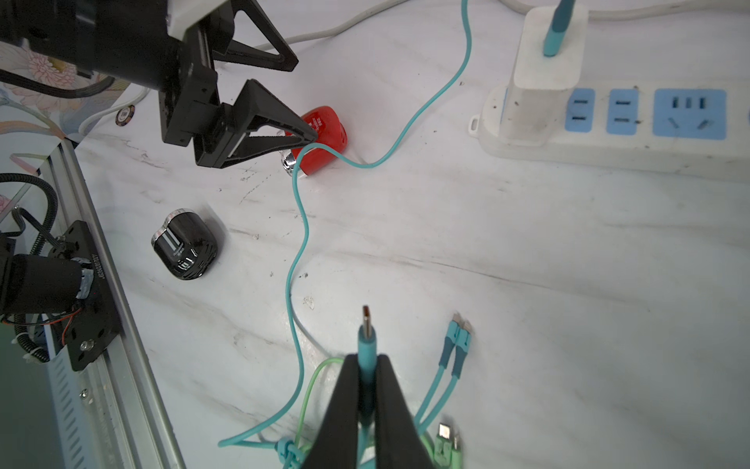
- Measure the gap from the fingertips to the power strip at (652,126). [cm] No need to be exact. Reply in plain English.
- From the fingertips, the distance to the power strip at (652,126) comes to 23 cm.
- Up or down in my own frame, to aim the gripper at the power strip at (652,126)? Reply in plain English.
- To aim directly at the power strip at (652,126), the end effector must shift, in its own frame, up.
